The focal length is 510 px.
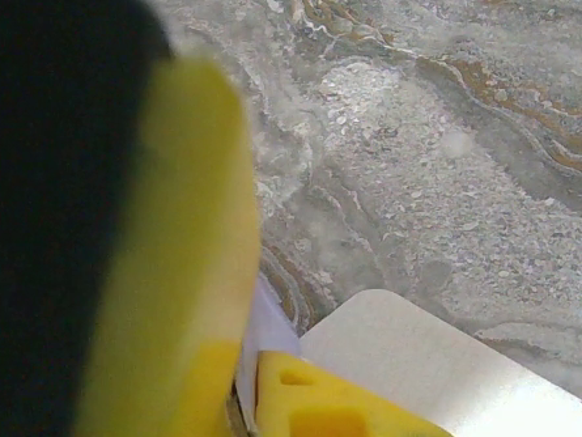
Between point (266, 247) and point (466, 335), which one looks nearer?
point (466, 335)

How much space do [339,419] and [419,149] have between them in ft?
0.512

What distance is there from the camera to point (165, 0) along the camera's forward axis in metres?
0.264

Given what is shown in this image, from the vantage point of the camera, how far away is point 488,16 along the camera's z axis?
22.8 cm

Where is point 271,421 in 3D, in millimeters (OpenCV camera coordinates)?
(-3, 27, 70)

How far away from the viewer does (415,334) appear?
0.189m

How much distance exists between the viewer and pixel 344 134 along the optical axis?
220 mm

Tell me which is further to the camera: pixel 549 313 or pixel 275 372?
pixel 549 313

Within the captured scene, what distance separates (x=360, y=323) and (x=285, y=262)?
0.121 feet

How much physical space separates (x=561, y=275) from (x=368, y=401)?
5.50 inches

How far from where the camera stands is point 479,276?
0.192 m

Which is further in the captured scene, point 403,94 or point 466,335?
point 403,94

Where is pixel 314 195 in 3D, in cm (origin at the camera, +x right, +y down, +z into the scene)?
(0.9, -1.0, 21.3)

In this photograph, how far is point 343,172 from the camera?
0.703ft

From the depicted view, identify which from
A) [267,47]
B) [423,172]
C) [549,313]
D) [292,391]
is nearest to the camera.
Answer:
[292,391]

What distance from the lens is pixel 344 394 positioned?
78 mm

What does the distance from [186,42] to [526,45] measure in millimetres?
156

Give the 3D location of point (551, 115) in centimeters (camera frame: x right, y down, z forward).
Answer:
(10.2, -4.1, 20.8)

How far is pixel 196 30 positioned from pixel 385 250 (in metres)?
0.146

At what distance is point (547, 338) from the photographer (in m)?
0.182

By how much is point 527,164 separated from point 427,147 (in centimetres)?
3.7

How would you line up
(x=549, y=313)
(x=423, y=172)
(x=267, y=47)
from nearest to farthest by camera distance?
(x=549, y=313) → (x=423, y=172) → (x=267, y=47)

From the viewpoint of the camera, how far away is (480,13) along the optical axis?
230mm
